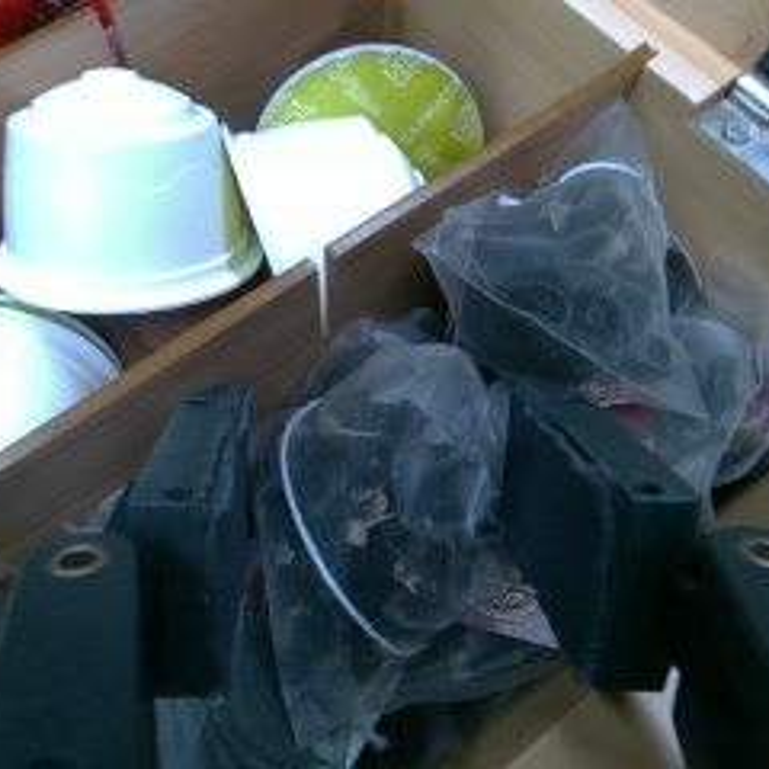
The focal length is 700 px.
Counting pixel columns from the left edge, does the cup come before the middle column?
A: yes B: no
A: yes
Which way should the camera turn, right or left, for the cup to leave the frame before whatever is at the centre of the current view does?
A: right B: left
A: right
